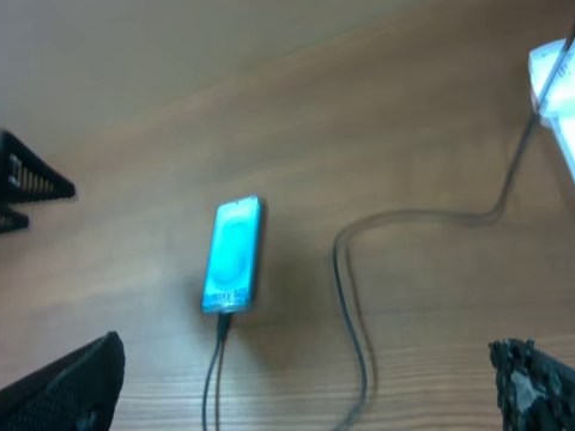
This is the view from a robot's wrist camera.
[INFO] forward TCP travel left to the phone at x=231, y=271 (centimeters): 32.1
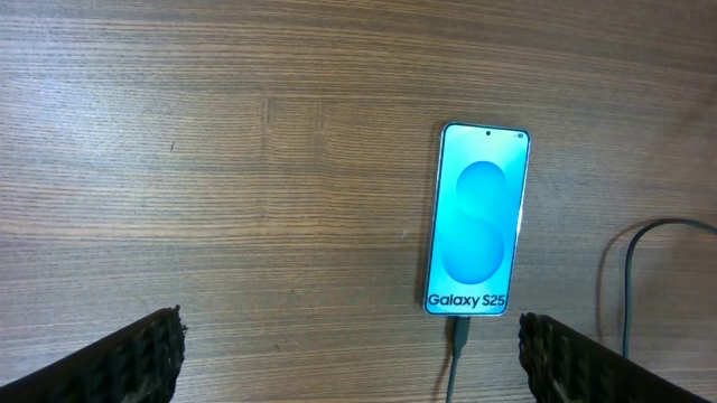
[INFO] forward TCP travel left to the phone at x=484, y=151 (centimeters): 18.5
